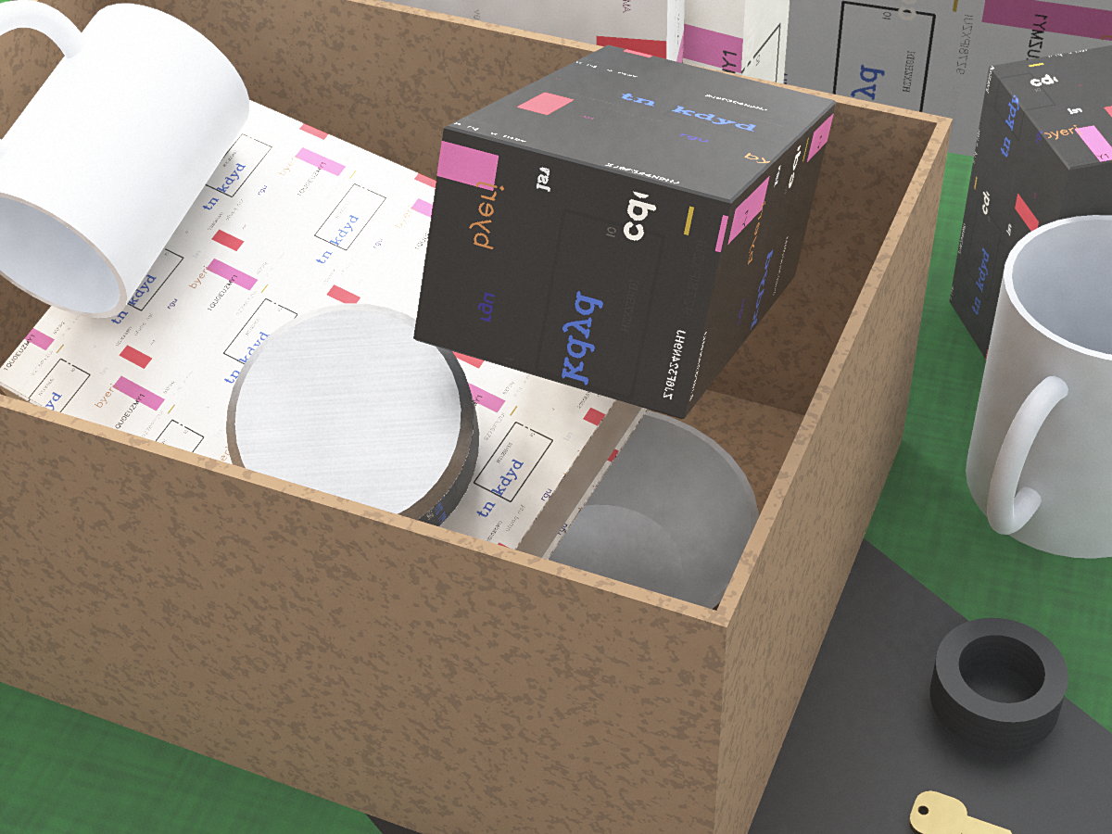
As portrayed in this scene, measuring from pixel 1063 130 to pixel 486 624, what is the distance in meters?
0.34

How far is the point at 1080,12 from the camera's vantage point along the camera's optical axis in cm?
113.9

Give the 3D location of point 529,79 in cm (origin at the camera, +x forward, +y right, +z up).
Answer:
(71.9, -1.1, 13.8)

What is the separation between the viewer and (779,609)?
0.57 meters

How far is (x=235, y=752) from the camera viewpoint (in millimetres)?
656

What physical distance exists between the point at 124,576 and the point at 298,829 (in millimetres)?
118

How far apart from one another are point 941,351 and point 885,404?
13.9 centimetres

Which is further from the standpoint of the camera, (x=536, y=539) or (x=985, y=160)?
(x=985, y=160)

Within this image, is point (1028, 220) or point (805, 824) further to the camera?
point (1028, 220)

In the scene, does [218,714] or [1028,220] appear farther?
[1028,220]

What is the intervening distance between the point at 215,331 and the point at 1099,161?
35.4 cm

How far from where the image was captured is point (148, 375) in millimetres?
678

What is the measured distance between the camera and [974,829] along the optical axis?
2.075ft

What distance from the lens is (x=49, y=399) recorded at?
0.68 m

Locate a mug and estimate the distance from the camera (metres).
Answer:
(1050, 394), 0.659 metres

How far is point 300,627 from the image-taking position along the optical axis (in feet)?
1.90

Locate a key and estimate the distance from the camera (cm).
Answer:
[946,817], 63.6 cm

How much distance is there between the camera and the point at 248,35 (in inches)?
30.10

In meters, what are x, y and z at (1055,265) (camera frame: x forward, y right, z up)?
(0.723, 0.205, 0.062)
